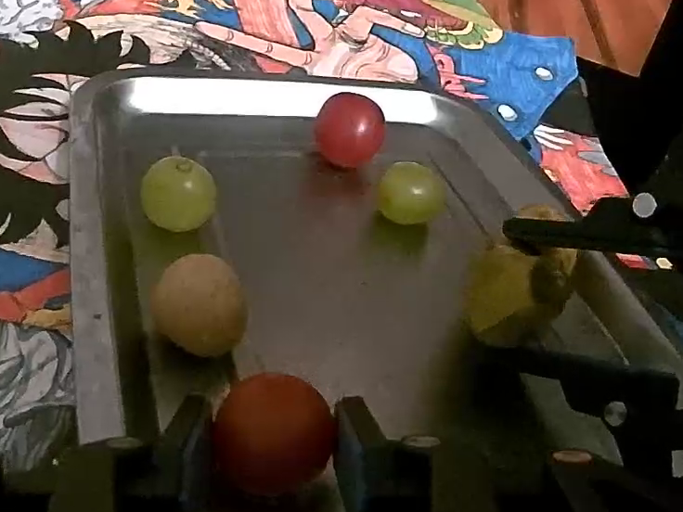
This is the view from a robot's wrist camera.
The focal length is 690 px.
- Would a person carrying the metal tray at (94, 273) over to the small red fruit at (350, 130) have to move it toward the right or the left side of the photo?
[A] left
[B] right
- B
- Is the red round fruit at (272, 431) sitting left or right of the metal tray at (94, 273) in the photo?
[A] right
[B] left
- A
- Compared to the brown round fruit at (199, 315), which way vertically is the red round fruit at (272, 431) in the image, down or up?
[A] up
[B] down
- B
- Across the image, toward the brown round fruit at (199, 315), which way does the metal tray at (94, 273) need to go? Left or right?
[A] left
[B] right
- B
